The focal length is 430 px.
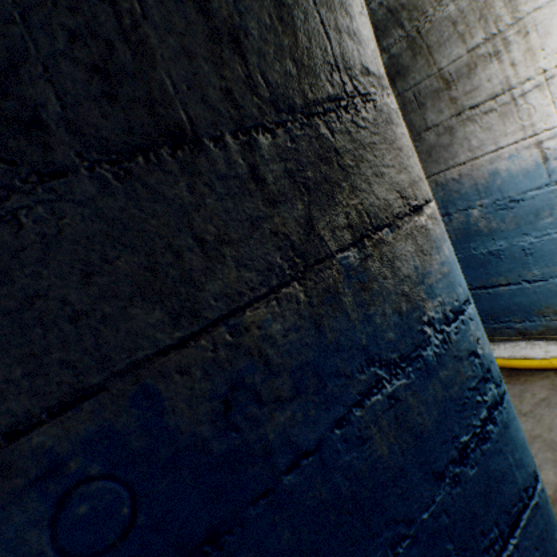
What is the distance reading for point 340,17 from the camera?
1110 millimetres

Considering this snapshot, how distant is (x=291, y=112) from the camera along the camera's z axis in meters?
0.99

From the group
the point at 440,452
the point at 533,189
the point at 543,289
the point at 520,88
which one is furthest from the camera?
the point at 543,289

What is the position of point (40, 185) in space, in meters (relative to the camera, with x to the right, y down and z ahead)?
(-0.36, -0.15, 0.70)

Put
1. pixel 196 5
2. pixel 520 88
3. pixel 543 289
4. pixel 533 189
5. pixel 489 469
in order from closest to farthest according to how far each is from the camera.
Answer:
pixel 196 5 → pixel 489 469 → pixel 520 88 → pixel 533 189 → pixel 543 289

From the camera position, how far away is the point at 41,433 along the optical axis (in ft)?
2.18

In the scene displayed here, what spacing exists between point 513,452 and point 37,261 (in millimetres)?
1380

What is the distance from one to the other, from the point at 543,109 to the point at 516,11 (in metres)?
0.60

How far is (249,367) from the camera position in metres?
0.85

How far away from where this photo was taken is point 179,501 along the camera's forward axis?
751mm

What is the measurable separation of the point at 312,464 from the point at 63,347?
53 cm

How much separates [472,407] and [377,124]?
33.8 inches

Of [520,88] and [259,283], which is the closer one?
[259,283]

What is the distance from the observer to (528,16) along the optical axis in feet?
7.52

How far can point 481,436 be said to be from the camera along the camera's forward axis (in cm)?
121

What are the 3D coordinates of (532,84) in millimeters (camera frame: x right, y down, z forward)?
(1570, -1200, 2430)

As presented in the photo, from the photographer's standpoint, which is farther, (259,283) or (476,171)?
(476,171)

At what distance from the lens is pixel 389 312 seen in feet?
3.53

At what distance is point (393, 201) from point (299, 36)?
1.58 ft

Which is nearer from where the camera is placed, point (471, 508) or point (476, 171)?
point (471, 508)

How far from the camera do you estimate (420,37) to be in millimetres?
2778

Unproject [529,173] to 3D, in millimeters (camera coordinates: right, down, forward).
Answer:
(1681, -701, 2652)

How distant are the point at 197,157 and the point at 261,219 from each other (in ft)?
0.58
